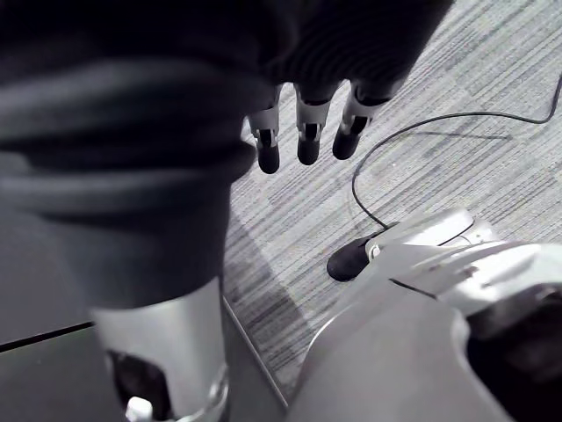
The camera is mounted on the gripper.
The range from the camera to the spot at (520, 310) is 81 millimeters.
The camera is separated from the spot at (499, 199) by 501 millimeters.
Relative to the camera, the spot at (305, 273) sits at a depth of 612 millimeters.
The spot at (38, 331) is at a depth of 176 millimeters.
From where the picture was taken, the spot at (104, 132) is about 43 millimeters away.
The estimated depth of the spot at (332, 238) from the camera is 598 millimeters.
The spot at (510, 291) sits 90 millimeters from the camera.
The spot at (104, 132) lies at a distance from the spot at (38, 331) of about 204 millimeters.
